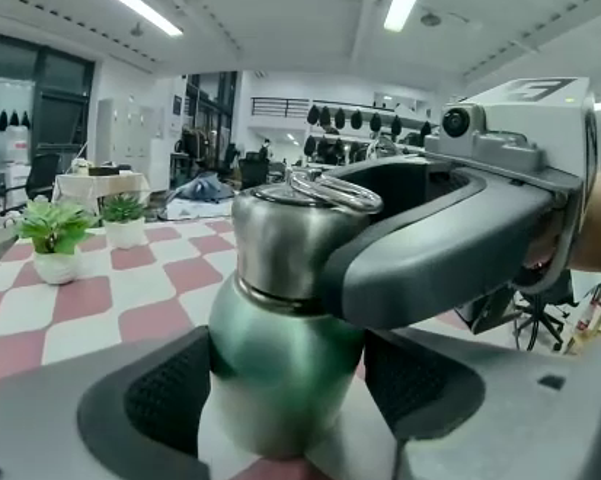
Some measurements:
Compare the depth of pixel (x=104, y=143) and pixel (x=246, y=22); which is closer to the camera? pixel (x=246, y=22)
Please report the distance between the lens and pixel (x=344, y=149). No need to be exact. 2.9 m
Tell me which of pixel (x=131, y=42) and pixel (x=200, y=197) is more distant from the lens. pixel (x=131, y=42)
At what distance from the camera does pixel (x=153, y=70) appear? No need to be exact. 3.0 m
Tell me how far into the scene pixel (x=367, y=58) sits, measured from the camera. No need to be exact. 2.8 m
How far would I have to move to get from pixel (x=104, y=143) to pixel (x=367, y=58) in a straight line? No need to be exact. 4.4 m
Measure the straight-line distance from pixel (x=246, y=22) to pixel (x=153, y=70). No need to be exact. 2.4 m
